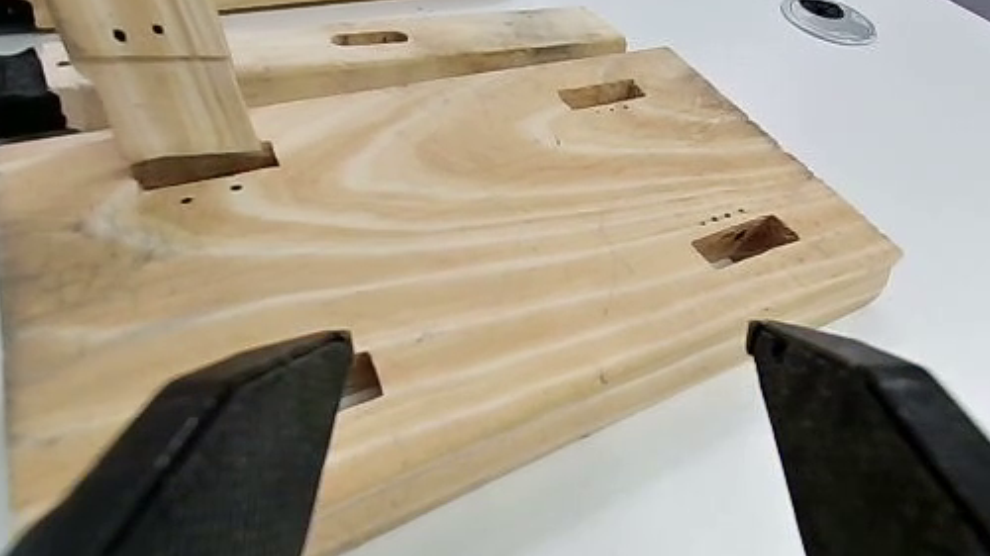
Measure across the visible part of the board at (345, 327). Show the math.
Actual size ≈ 23.5 cm
Edge pixels: (5, 380), (892, 243)
Size in pixels = √((892 − 5)² + (380 − 243)²) = 898 px
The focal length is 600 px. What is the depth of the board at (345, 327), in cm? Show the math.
Depth = focal length × actual size ÷ size in pixels = 600 × 23.5 ÷ 898 = 15.7 cm
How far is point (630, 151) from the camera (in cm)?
20.6
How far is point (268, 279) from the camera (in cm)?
15.0
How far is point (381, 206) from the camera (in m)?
0.17
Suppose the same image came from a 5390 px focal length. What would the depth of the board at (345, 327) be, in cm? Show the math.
Depth = focal length × actual size ÷ size in pixels = 5390 × 23.5 ÷ 898 = 141.1 cm
